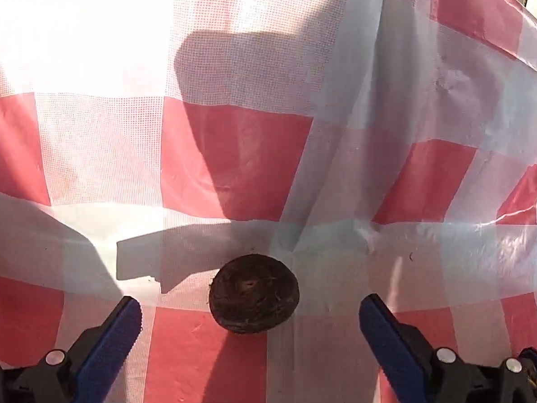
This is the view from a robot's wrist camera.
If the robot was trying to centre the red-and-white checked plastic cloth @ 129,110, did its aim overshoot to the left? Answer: No.
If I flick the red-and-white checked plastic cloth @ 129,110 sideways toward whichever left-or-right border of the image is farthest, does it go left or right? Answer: Right.
